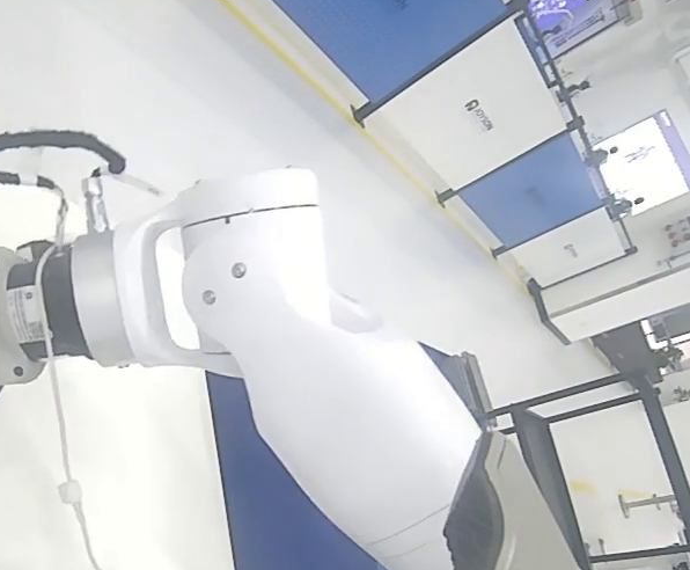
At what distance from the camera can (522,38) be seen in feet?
14.229

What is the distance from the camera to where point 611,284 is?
665.4 centimetres

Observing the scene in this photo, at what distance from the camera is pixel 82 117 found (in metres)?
1.908

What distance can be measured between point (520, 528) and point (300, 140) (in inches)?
137.41

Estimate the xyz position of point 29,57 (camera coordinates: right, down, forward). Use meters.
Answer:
(-1.016, -0.761, 1.800)

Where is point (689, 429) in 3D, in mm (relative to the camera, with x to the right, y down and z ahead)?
(3523, 1499, 6338)

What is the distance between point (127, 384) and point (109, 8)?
2.207 metres

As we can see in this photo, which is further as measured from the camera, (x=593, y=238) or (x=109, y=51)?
(x=593, y=238)

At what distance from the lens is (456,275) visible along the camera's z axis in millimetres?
5131

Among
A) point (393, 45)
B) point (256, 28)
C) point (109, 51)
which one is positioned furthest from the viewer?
point (393, 45)

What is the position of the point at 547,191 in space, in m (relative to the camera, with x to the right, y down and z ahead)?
(1.764, -0.788, 5.790)

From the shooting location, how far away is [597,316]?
681.3 cm

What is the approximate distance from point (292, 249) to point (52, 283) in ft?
0.423

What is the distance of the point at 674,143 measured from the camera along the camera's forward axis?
630.0cm

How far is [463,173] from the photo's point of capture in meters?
5.411

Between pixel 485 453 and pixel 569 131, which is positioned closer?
pixel 485 453

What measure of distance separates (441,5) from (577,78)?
2326 mm

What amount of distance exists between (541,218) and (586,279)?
1.168m

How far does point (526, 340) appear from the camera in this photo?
6.380 m

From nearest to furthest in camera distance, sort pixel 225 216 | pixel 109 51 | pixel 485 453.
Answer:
1. pixel 485 453
2. pixel 225 216
3. pixel 109 51

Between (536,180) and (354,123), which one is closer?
(354,123)

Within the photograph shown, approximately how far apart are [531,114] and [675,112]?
2.172 m

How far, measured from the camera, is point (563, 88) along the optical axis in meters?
4.858
